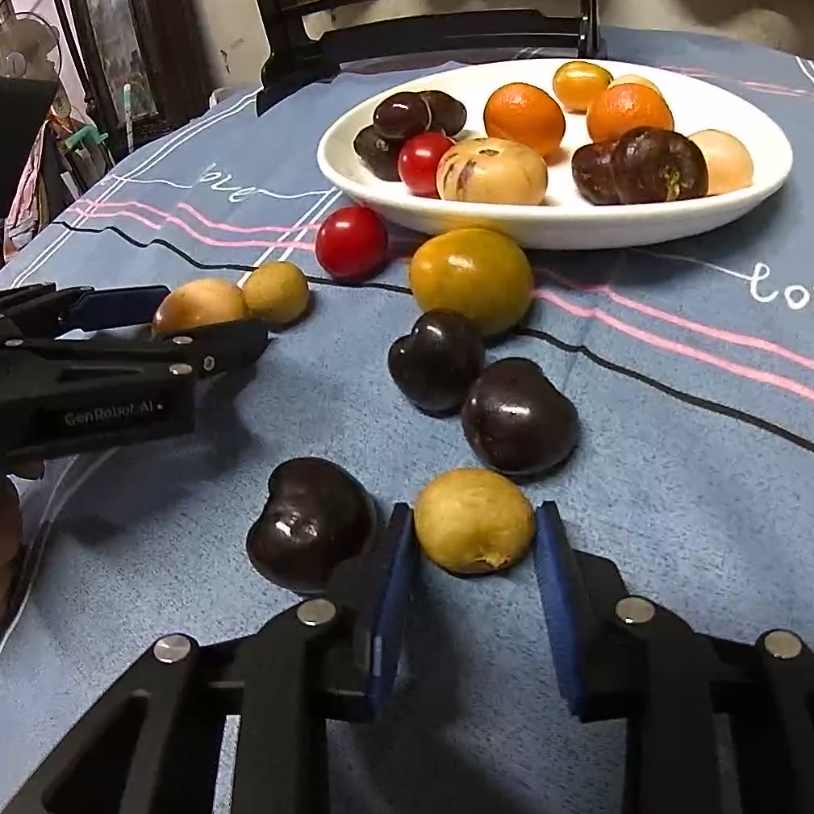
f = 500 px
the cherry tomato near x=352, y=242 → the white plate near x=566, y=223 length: 89 mm
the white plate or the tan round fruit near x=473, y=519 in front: The tan round fruit
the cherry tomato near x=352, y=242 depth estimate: 193 mm
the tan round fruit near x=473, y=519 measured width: 28 mm
